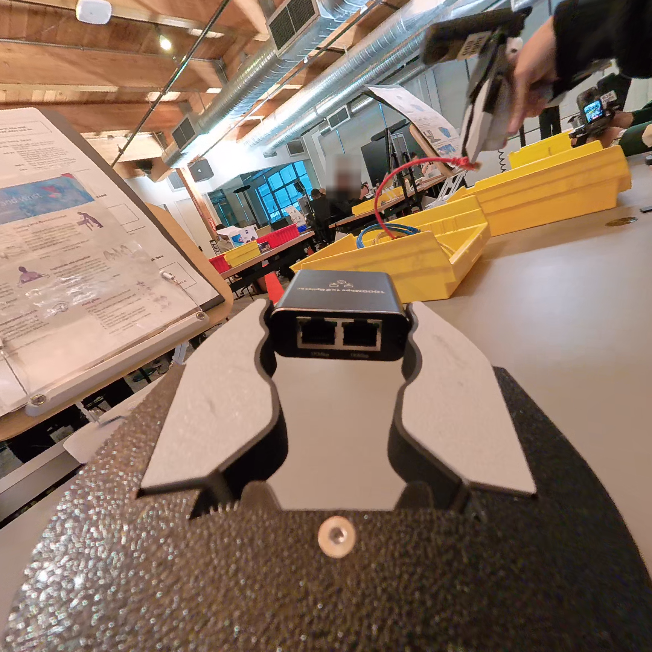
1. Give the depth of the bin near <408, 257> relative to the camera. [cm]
~41.8 centimeters
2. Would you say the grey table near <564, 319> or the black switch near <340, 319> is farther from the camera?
the grey table
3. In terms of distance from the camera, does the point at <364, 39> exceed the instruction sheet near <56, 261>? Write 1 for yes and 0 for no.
1
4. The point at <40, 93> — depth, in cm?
~401.4 centimeters
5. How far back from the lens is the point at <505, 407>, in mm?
~74 millimeters
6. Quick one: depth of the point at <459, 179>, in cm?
~126.0 centimeters
